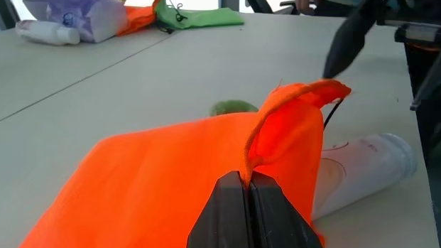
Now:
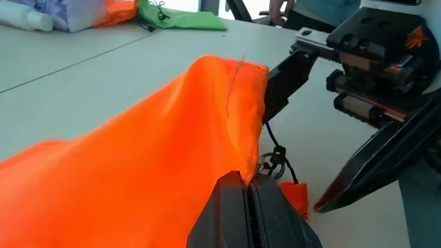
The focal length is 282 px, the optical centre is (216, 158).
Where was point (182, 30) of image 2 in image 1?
[199, 29]
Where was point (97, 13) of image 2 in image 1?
[119, 21]
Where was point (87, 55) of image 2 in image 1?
[111, 62]
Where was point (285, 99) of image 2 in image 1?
moved
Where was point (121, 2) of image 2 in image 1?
[141, 9]
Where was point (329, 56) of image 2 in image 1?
moved
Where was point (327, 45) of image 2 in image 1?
moved
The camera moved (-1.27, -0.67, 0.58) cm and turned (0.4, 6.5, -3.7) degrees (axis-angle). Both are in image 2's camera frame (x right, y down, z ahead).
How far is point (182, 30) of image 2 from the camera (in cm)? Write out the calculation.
In image 1: (199, 29)
Lens distortion: small
With the camera's turn undone = (199, 29) rotated by (-0.4, -6.5, 3.7) degrees = (175, 28)
Disparity in x = 175 - 182 = -7 px, too small to triangulate
Depth by eye ≈ 56.4 cm
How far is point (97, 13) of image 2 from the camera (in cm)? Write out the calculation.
In image 1: (119, 21)
Lens distortion: small
With the camera's turn undone = (119, 21) rotated by (-0.4, -6.5, 3.7) degrees = (92, 10)
Disparity in x = 92 - 97 = -5 px, too small to triangulate
Depth by eye ≈ 51.6 cm
